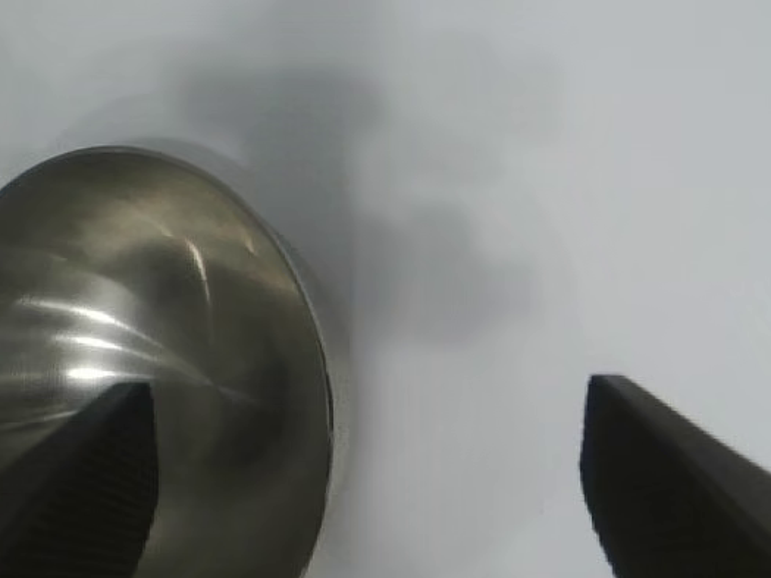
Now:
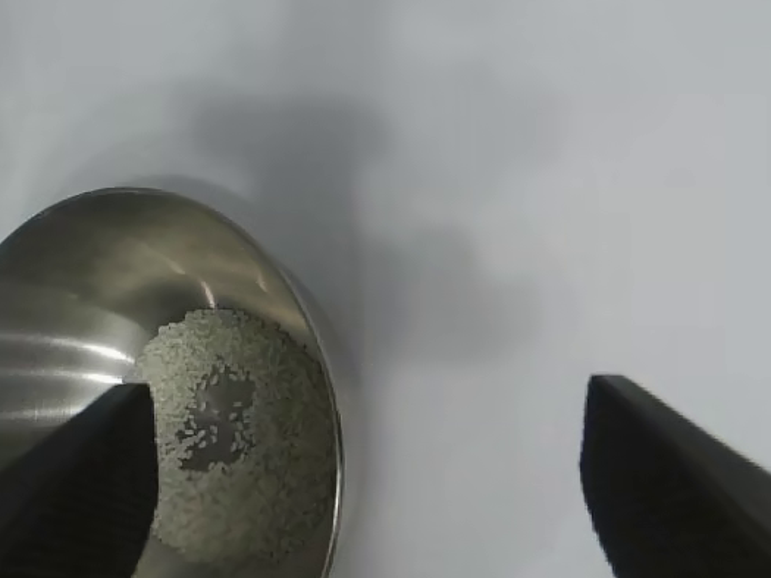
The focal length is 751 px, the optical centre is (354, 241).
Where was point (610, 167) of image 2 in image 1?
[609, 132]
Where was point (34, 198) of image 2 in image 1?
[20, 158]
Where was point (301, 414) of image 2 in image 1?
[293, 379]
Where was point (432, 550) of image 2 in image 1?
[423, 515]
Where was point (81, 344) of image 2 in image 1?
[69, 307]
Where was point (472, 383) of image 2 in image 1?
[465, 350]
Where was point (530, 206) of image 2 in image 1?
[527, 171]
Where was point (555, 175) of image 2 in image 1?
[553, 139]
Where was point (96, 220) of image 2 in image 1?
[82, 182]
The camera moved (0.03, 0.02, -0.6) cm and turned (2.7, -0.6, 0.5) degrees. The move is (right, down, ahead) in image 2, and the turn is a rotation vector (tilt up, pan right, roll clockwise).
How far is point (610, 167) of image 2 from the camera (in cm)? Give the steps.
In image 1: (609, 132)
Lens distortion: small
Without the rotation = (609, 132) rotated by (-2.7, 0.6, -0.5) degrees = (615, 165)
Parallax in x = 615 - 610 = 5 px, too small to triangulate
Depth by eye ≈ 32.0 cm
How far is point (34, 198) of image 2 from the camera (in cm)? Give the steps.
In image 1: (20, 158)
Lens distortion: small
Without the rotation = (20, 158) rotated by (-2.7, 0.6, -0.5) degrees = (30, 197)
Parallax in x = 30 - 34 = -4 px, too small to triangulate
Depth by eye ≈ 42.6 cm
